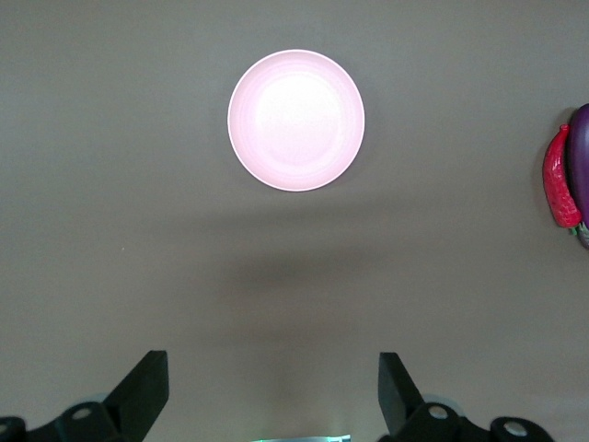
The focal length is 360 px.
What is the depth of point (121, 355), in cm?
62.4
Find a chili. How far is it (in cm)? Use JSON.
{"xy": [559, 179], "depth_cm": 54.2}
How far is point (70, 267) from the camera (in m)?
0.585
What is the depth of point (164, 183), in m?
0.555
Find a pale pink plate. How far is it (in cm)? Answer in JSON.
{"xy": [296, 121], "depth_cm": 52.7}
